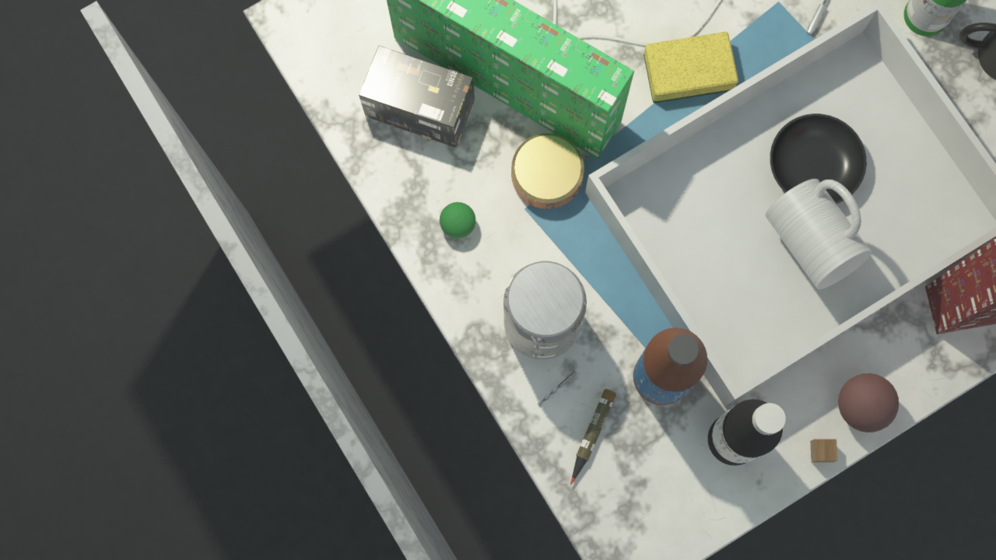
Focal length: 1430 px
the depth at the ball at pixel (x=457, y=220) in metres? A rough figure will do. Digits only.
=> 1.6
Quick one: depth of the box at pixel (x=417, y=96) in metres? A rough figure will do. Digits only.
=> 1.6
How far back from the lens is the sponge at pixel (x=690, y=67) in metres? A rough figure will do. Digits only.
=> 1.7
Depth to pixel (x=40, y=475), please. [metres] A rough figure will do. Digits only.
=> 2.4
